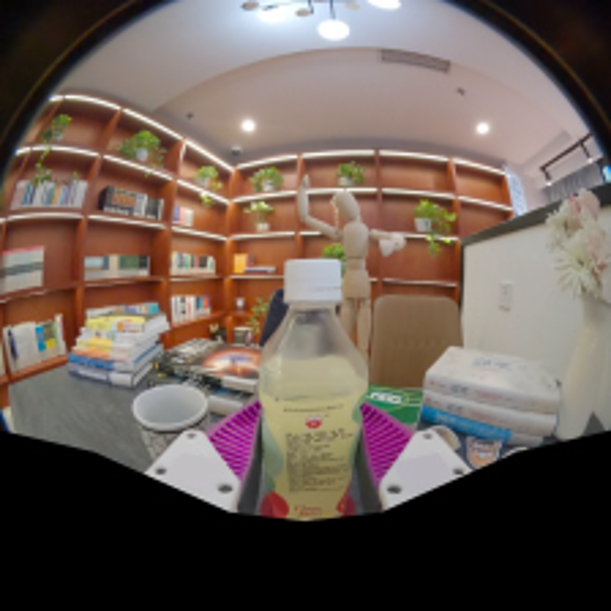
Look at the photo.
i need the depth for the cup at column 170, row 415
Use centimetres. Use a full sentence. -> The cup at column 170, row 415 appears at a camera distance of 19.5 cm.
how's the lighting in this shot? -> bright, with ceiling and shelf lights on
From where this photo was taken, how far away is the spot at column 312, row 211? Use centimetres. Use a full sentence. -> The camera is separated from the spot at column 312, row 211 by 224.5 cm.
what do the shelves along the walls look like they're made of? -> reddish-brown wood
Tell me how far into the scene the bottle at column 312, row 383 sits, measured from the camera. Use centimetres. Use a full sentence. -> Measured from the camera, the bottle at column 312, row 383 is 9.7 cm away.
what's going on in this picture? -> a gripper is around a bottle of pale yellow drink at a desk with books and a cup, in a room lined with shelves of books and plants.
